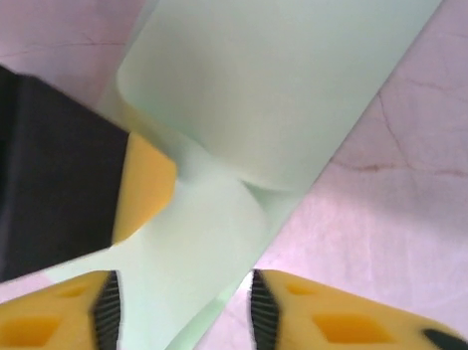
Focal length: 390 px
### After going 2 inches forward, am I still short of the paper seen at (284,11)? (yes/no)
Yes

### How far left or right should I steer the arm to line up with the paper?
Right: 1.4 inches

